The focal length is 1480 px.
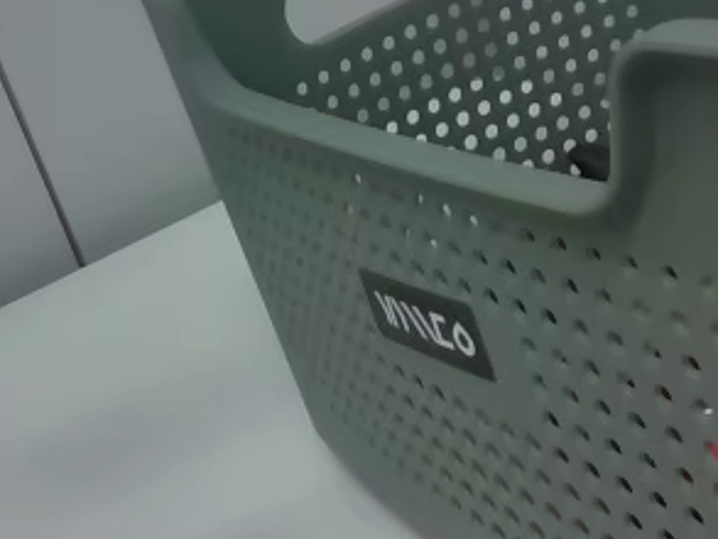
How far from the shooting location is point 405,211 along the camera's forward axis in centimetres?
35.8

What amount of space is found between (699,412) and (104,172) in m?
0.558

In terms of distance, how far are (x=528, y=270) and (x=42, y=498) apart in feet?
1.027

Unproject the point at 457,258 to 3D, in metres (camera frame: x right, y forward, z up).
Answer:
(0.023, 0.348, 0.003)

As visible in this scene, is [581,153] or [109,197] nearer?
[581,153]

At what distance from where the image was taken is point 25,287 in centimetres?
81.3

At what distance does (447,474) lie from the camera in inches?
16.69

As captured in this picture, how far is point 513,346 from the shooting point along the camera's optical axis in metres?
0.346

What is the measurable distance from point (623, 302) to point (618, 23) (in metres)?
0.310

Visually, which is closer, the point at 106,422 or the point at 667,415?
the point at 667,415

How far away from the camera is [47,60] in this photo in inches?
30.80

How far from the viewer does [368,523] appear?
1.629 feet

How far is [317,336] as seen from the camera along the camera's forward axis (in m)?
0.470

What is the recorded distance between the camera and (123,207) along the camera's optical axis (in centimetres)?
82.3

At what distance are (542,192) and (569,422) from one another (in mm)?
69

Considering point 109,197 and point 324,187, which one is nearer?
point 324,187

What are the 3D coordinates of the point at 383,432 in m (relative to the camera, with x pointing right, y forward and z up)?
(0.007, 0.454, -0.049)

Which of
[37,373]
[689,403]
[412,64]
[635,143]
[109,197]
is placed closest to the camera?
[635,143]

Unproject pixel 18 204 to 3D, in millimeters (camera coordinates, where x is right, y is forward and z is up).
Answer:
(-186, 798, 35)

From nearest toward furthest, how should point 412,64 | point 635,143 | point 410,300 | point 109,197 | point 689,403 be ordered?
point 635,143, point 689,403, point 410,300, point 412,64, point 109,197

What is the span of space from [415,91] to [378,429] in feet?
0.515

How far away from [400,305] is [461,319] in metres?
0.031

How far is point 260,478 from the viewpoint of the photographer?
0.541 m
